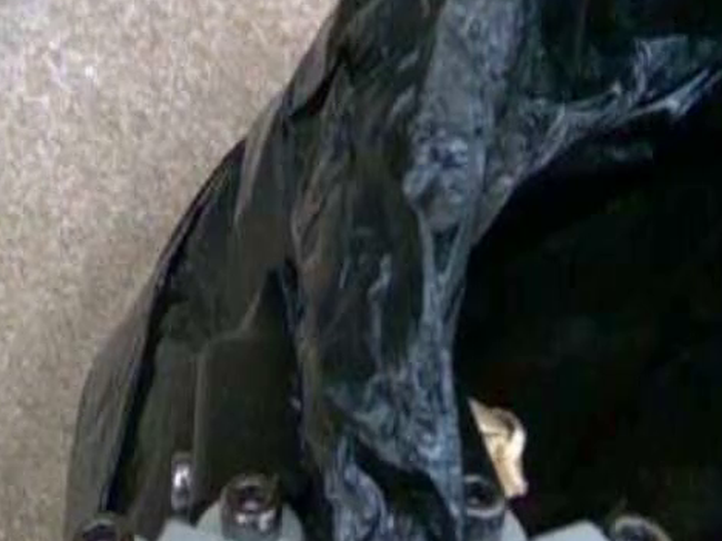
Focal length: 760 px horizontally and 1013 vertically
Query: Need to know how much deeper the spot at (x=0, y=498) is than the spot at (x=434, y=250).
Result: 18.3 cm
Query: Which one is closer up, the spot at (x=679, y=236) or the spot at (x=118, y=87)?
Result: The spot at (x=679, y=236)
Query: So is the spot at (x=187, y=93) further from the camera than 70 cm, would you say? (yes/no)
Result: No
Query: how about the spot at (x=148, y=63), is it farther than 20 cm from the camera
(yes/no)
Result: Yes
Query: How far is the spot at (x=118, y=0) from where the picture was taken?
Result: 35.0 cm
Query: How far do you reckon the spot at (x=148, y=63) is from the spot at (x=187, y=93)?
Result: 2.1 cm
